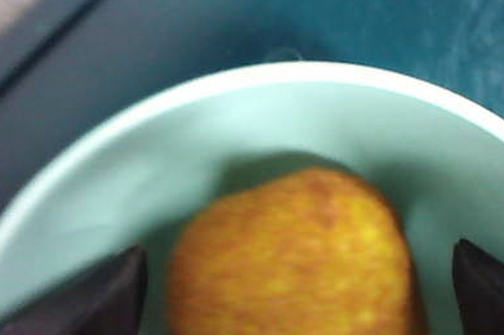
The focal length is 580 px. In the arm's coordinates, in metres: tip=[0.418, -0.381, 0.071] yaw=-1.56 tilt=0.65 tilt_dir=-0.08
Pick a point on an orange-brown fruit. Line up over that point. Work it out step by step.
Orange-brown fruit: pixel (293, 304)
Spot straight below the gripper: (307, 259)
Error right in the picture ≈ -0.004 m
Error up in the picture ≈ -0.009 m
Picture right, in the arm's axes = (cos(yaw), sin(yaw)) = (cos(-1.56), sin(-1.56)) = (0.011, -1.000)
Picture up, in the arm's axes = (-sin(yaw), cos(yaw)) = (1.000, 0.011)
Move = error right × picture right + error up × picture up = -0.004 × (0.011, -1.000) + (-0.009) × (1.000, 0.011) = (-0.009, 0.004) m
Goal = tip + move = (0.418, -0.381) + (-0.009, 0.004) = (0.409, -0.377) m
Length of the move = √((-0.009)² + 0.004²) = 0.010 m
Already lined up (within 0.02 m)? 0.010 < 0.02, so yes
